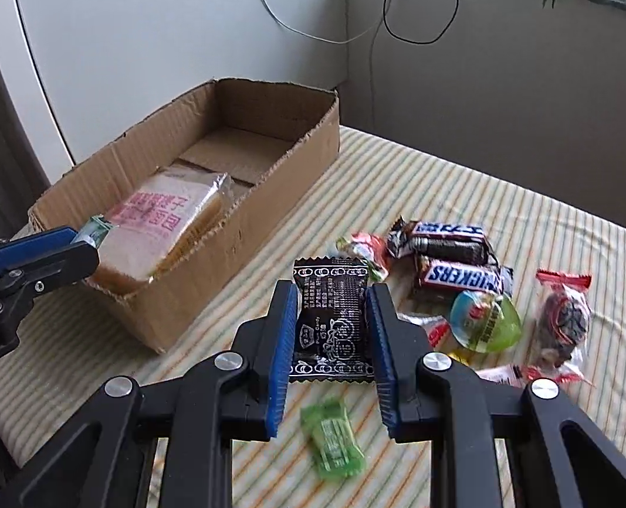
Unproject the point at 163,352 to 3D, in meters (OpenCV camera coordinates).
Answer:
(-0.097, 0.067, 0.217)

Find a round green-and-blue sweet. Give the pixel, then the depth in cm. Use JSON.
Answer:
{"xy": [487, 320], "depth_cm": 20.3}

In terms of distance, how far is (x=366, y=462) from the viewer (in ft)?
0.56

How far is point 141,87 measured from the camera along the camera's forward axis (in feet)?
1.27

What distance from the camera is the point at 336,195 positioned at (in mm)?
313

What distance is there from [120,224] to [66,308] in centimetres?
8.9

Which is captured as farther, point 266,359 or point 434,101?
point 434,101

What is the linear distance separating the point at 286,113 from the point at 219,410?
33.5cm

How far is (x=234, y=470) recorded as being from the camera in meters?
0.17

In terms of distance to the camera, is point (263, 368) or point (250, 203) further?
point (250, 203)

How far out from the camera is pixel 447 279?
226 millimetres

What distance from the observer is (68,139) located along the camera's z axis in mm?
335

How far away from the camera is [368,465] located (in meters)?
0.17

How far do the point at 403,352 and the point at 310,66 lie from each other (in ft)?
2.25

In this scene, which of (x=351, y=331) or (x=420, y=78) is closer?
(x=351, y=331)

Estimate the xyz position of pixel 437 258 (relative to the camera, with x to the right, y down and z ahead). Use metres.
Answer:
(0.087, 0.005, 0.245)

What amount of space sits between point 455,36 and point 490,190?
0.44 meters

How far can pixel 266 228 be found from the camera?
27.2 centimetres

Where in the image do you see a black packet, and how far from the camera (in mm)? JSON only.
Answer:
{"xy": [331, 317], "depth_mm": 118}
